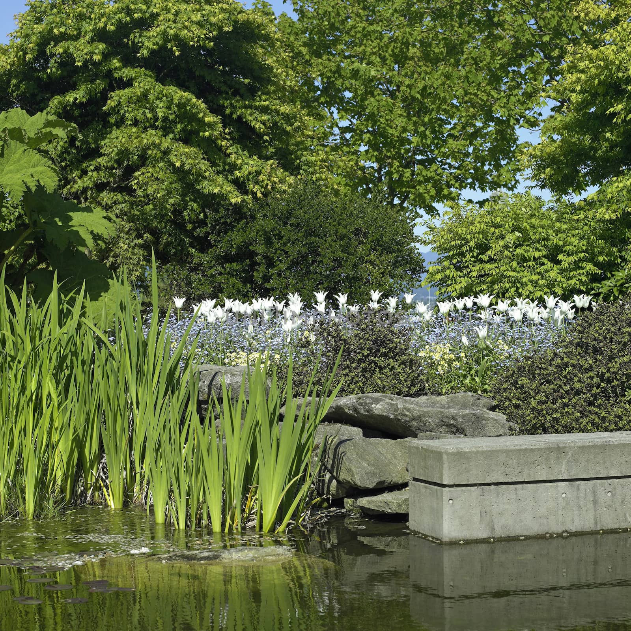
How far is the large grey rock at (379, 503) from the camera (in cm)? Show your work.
Edges: (356, 502), (408, 501)
Real size ≈ 34.2 cm
Apparent size = sqrt((408 - 356)^2 + (502 - 501)^2) = 52 px
Focal length ≈ 750 px
Distance = focal length * real size / apparent size = 750 * 34.2 / 52 = 493.3 cm
